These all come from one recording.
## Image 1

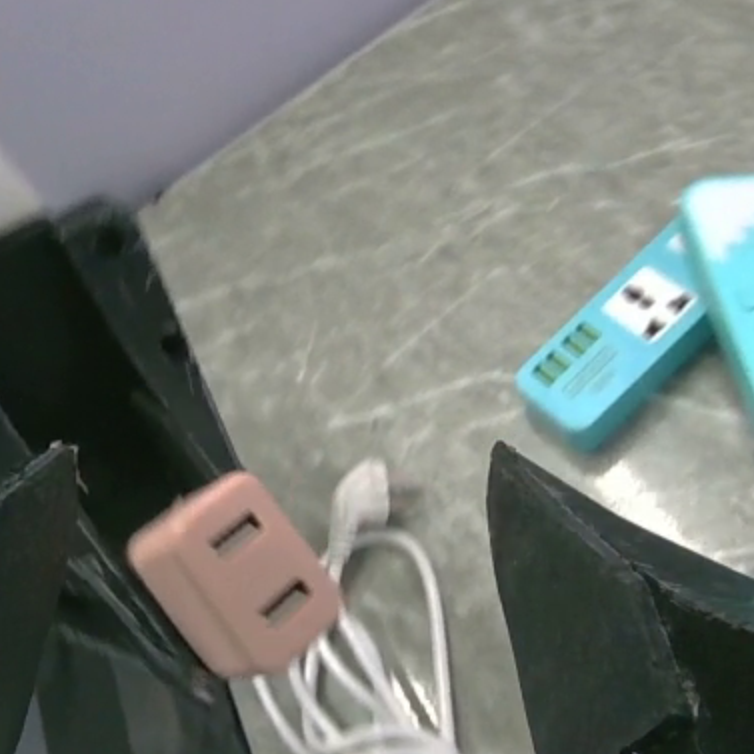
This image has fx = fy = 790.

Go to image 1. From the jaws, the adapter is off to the right as seen in the photo.
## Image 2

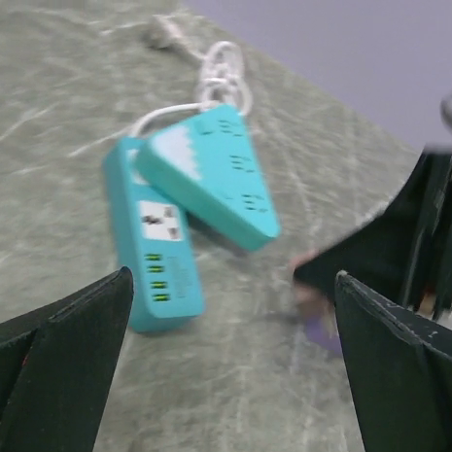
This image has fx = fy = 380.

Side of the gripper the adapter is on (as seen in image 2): left
